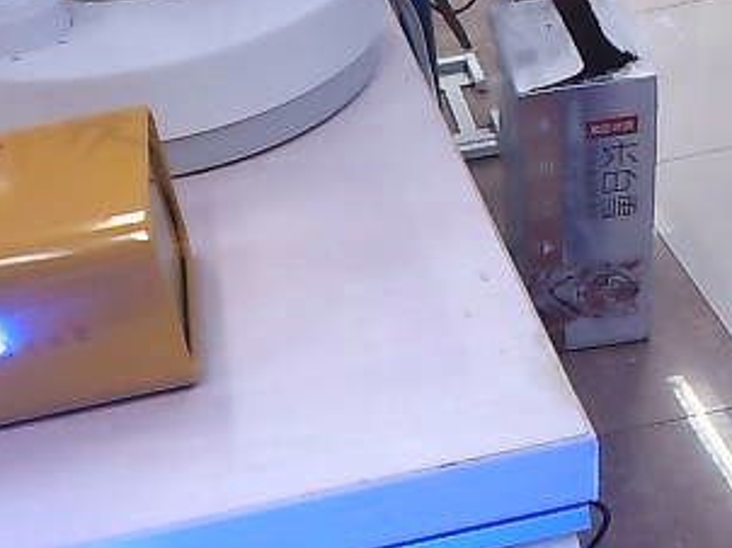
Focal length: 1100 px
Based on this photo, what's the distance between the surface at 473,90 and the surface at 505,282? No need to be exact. 172 centimetres
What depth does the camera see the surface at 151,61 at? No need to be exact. 42 centimetres
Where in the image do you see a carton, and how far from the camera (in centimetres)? 578,139, 130 centimetres
